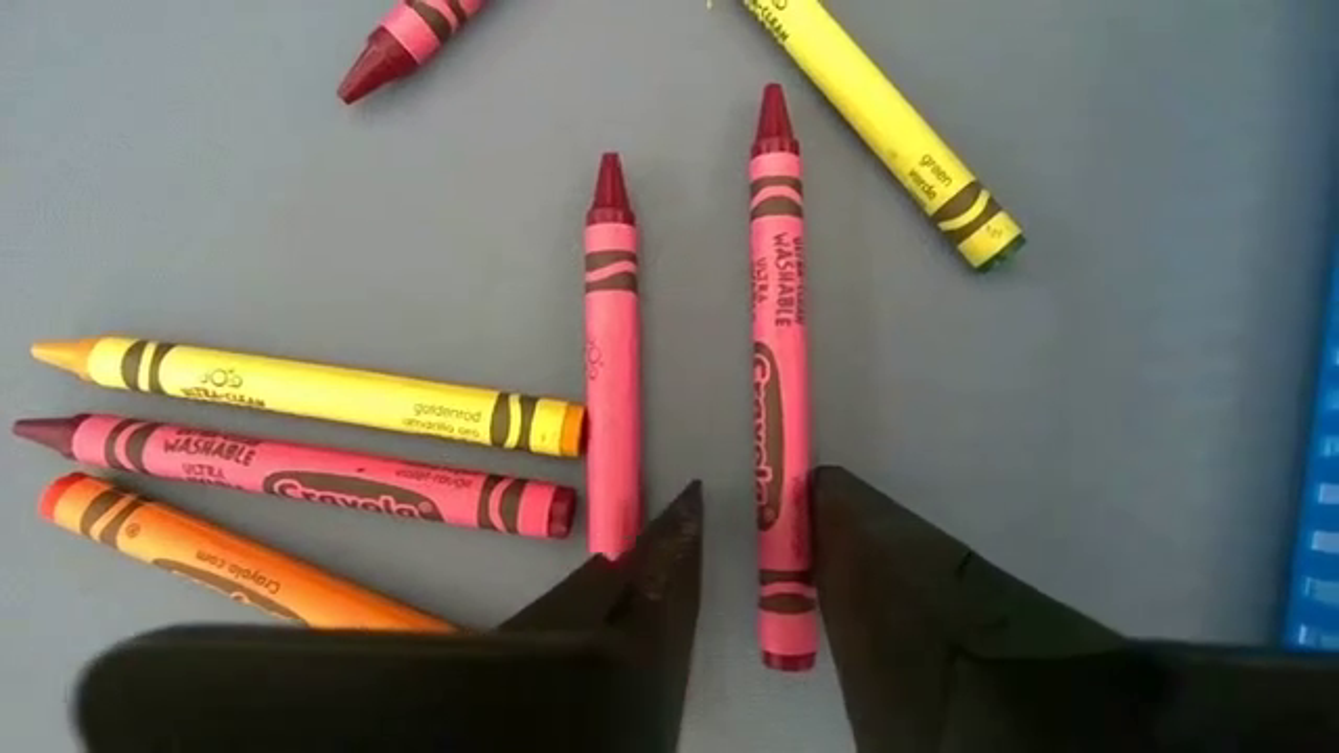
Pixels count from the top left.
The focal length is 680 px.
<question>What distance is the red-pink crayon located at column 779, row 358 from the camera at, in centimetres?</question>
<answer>Roughly 10.2cm.</answer>
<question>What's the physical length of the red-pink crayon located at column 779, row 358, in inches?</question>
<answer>My estimate is 3.6in.</answer>
